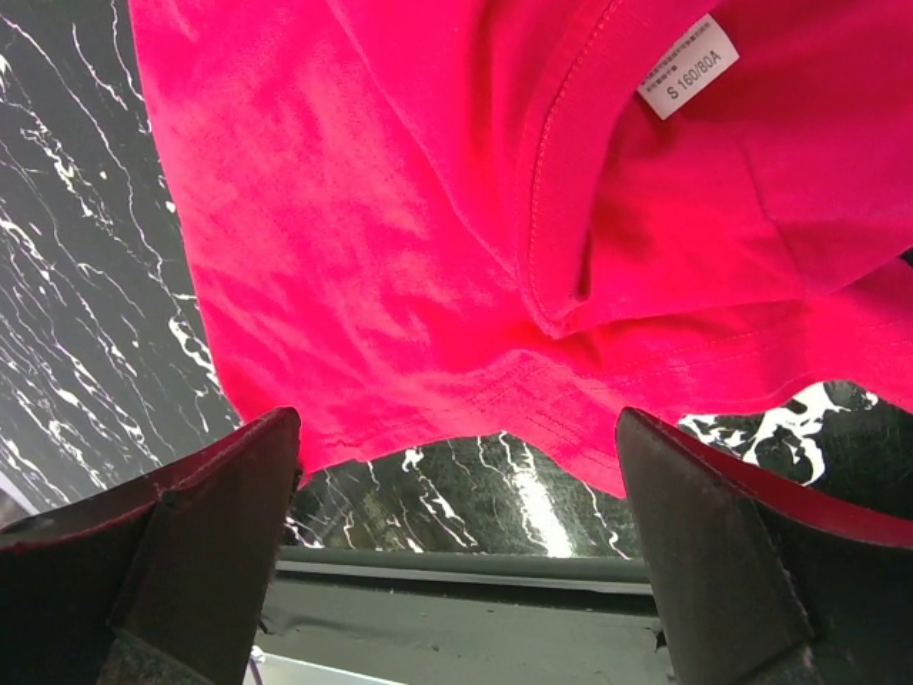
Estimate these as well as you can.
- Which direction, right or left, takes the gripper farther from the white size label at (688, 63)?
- left
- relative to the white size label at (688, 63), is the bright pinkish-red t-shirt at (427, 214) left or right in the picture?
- left
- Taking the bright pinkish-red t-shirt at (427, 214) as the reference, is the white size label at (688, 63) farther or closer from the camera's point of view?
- closer
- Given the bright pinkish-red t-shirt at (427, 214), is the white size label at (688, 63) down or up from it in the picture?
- up
